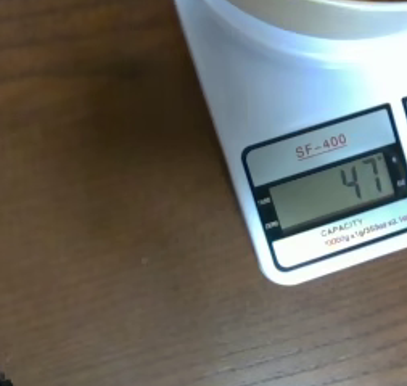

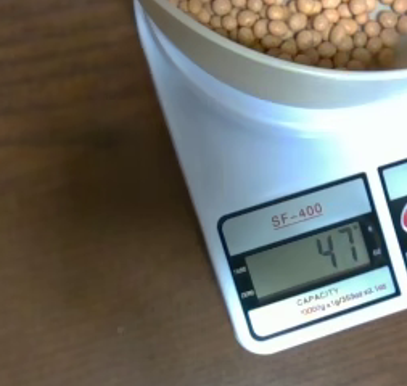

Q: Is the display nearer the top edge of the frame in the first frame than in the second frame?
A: yes
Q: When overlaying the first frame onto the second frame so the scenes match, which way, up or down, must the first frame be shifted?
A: down
